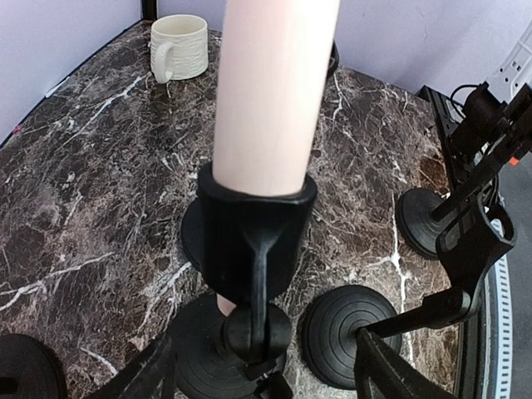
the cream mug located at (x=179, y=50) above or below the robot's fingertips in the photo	above
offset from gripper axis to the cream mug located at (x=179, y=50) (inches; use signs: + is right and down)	[-5, -6]
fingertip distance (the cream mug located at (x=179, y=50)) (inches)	17
